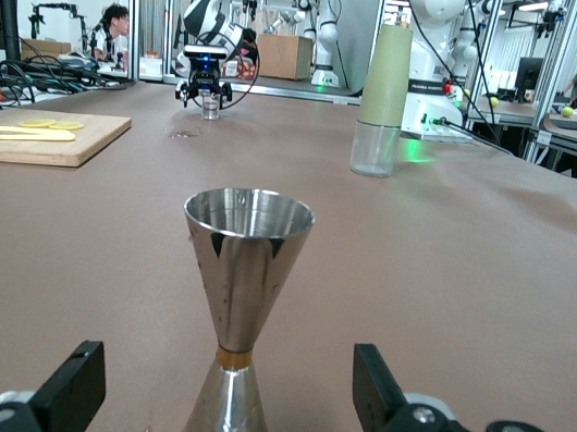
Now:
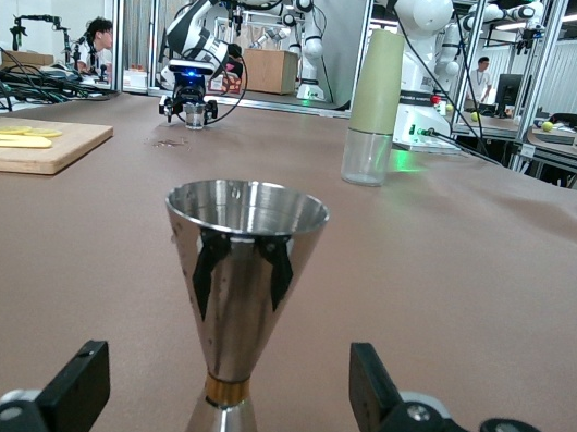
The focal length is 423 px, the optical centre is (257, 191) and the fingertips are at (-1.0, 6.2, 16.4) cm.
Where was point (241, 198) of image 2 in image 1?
[245, 203]
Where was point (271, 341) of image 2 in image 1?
[272, 321]
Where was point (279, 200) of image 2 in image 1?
[276, 205]
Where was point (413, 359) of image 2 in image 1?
[410, 344]
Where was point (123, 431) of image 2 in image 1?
[149, 393]
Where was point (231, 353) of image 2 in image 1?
[236, 328]
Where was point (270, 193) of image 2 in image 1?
[269, 199]
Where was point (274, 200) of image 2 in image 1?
[272, 205]
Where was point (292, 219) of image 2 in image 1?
[286, 221]
